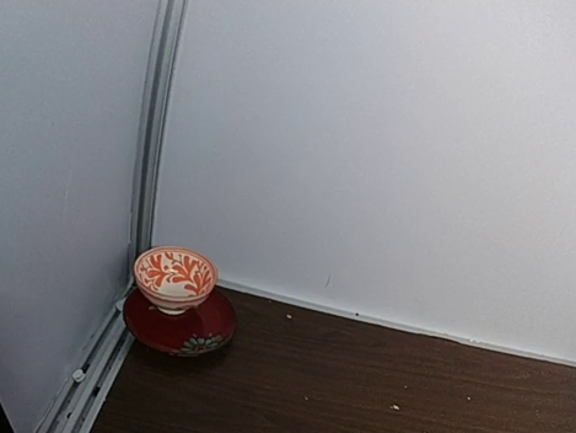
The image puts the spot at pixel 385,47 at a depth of 52.6 cm.
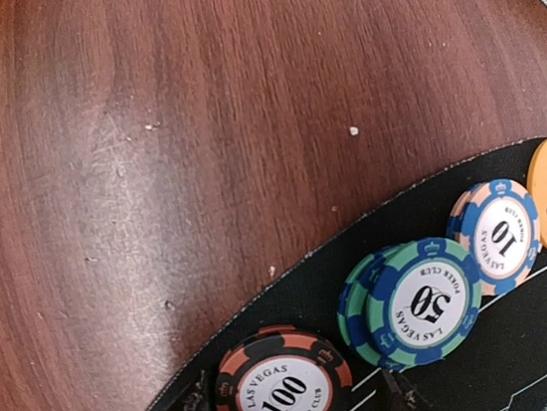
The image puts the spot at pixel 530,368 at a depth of 10.4 cm.
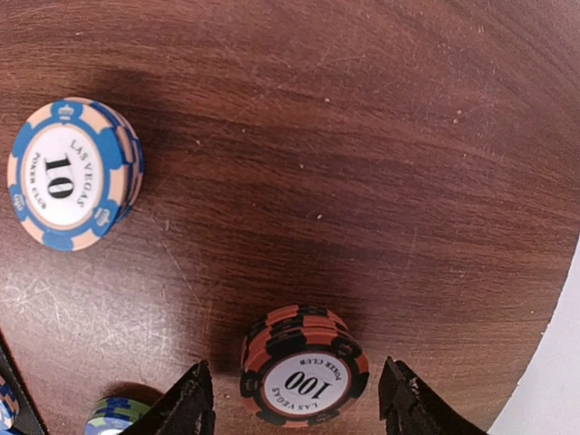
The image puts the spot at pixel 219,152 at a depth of 8.5 cm.
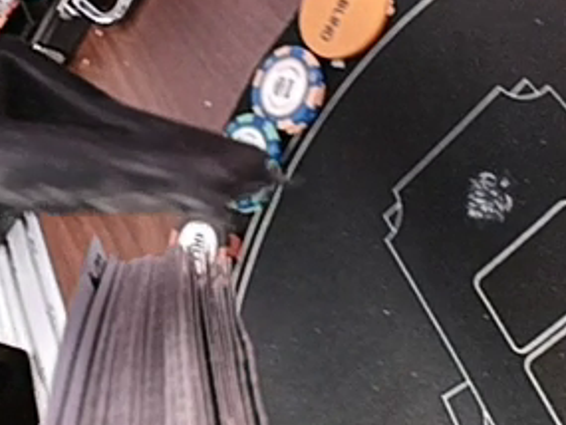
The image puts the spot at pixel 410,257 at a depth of 25.7 cm.
